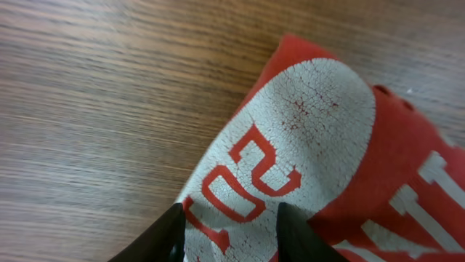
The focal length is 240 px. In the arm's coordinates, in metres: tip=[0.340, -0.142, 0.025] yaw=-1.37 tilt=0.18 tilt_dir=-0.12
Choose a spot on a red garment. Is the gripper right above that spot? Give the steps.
Red garment: pixel (327, 146)
Spot straight below the gripper: (230, 215)
Gap right in the image ≈ 0.033 m
Gap up in the image ≈ 0.032 m
Image right, in the arm's axes = (cos(yaw), sin(yaw)) = (cos(-1.37), sin(-1.37)) = (0.199, -0.980)
Image up, in the arm's axes = (-sin(yaw), cos(yaw)) = (0.980, 0.199)
Move = gap right × image right + gap up × image up = 0.033 × (0.199, -0.980) + 0.032 × (0.980, 0.199) = (0.038, -0.026) m
New position = tip + move = (0.340, -0.142) + (0.038, -0.026) = (0.378, -0.168) m
Distance to move = √(0.038² + (-0.026)²) = 0.046 m
Lined up (within 0.02 m)? 0.046 ≥ 0.02, so no
